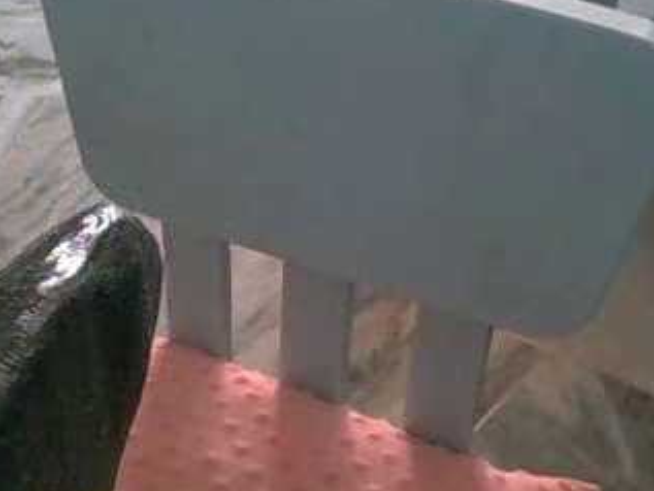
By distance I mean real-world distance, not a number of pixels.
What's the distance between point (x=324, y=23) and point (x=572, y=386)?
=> Roughly 70.1 centimeters.
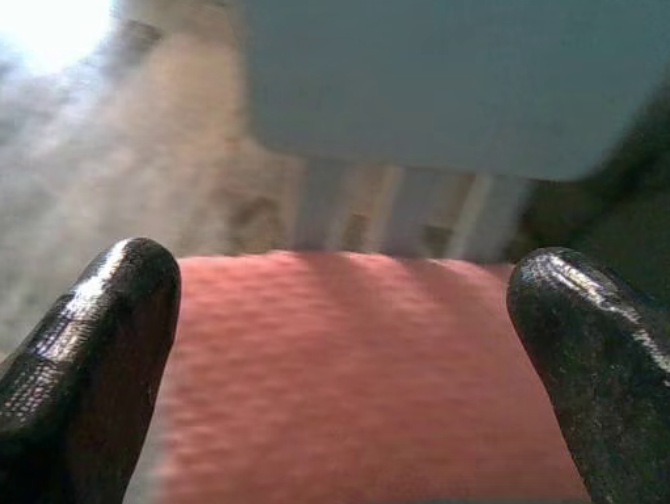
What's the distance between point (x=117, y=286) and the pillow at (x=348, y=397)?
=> Roughly 36.1 centimeters.
